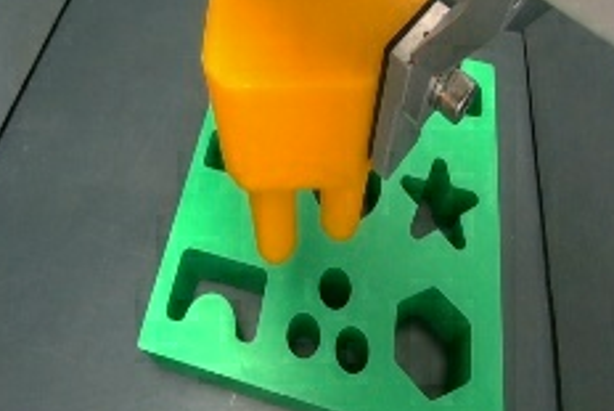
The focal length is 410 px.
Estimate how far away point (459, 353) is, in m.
0.28
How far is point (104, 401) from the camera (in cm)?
29.7
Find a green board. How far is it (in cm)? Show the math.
Location: (393, 332)
Endpoints: (163, 270), (499, 261)
Size in the image = √((499 − 163)² + (270 − 261)²) = 336 px
True size ≈ 23.1 cm
Distance = focal length × true size ÷ size in the image = 410 × 23.1 ÷ 336 = 28.2 cm
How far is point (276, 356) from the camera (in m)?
0.26
